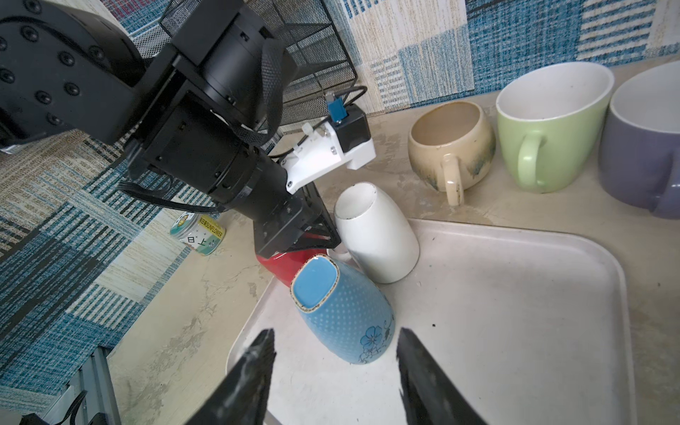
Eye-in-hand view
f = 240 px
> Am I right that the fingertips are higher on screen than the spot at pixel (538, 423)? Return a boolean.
true
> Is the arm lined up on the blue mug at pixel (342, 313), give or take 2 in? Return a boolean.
false
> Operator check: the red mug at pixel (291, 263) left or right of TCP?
left
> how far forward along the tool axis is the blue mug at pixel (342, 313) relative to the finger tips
3.7 in
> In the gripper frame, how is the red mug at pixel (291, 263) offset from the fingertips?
left 2.4 in; down 4.4 in; forward 7.5 in
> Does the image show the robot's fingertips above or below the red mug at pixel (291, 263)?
below
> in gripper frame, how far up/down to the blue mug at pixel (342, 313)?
down 3.4 in
